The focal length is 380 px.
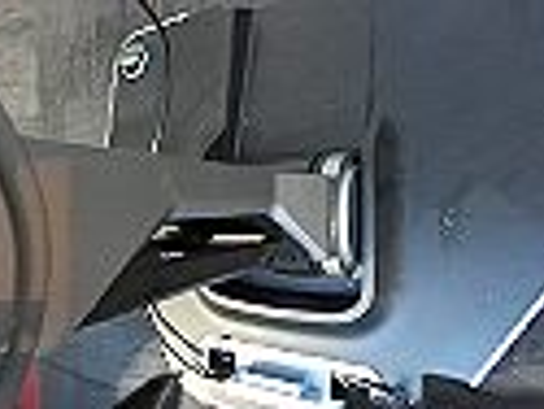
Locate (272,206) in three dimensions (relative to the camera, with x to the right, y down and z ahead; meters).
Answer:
(0.000, 0.002, 0.277)

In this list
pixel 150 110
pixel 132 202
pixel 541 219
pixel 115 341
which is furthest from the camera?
pixel 115 341

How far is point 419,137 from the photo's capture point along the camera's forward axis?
0.420 metres

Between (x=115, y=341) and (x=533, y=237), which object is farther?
(x=115, y=341)

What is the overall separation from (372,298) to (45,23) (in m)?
1.173

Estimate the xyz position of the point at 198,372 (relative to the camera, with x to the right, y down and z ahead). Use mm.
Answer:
(-95, 215, 478)

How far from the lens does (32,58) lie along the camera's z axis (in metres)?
1.074

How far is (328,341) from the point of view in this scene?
43.3 cm

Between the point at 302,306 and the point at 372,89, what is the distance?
10.77 inches

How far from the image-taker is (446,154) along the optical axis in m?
0.409

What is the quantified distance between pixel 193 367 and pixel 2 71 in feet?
3.887

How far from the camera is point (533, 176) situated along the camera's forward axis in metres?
0.377

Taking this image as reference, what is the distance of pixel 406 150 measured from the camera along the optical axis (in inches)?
16.70

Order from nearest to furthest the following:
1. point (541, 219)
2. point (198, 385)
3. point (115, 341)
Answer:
point (541, 219)
point (198, 385)
point (115, 341)

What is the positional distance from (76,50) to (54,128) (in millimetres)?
231

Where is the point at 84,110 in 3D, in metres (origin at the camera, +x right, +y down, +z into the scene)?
(-0.515, -0.258, 1.005)

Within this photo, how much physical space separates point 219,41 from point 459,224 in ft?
1.297

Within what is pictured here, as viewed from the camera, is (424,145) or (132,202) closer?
(132,202)

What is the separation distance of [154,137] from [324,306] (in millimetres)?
353

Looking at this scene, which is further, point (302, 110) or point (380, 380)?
point (302, 110)

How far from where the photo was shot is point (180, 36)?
578 mm

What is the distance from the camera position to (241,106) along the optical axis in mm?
545

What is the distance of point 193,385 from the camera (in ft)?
1.585
